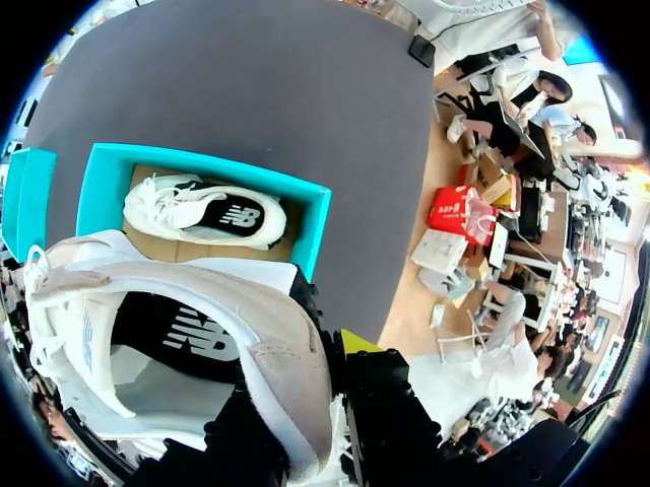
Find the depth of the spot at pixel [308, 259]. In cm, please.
25.1 cm

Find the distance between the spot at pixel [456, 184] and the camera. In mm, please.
1352 mm

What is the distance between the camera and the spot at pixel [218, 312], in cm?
7.0 cm

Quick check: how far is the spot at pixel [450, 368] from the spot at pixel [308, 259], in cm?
231.5 cm

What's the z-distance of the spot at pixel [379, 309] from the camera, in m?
0.445 m

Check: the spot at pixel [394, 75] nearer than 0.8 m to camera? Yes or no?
yes

